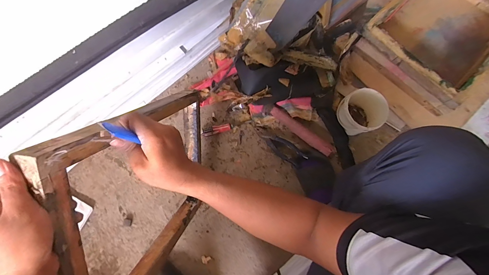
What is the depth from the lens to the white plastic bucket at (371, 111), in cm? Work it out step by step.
Edges: (336, 111), (389, 111)
True span across the view ≈ 16.5 cm
Apparent span = 389 - 336 = 53 px
Focal length ≈ 250 px
Distance = focal length * true span / apparent span = 250 * 16.5 / 53 = 77.8 cm
